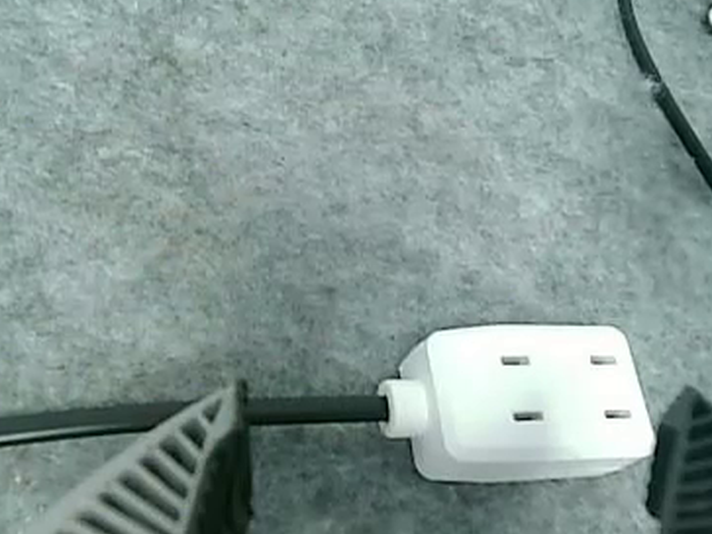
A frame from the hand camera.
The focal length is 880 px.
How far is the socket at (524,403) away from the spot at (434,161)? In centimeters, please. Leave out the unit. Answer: 7.3
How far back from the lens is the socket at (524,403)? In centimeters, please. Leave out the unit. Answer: 17.9
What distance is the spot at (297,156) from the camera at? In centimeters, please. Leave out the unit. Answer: 21.2
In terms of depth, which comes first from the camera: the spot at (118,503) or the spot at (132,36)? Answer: spot at (118,503)
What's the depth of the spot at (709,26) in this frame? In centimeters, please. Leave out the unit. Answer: 28.8
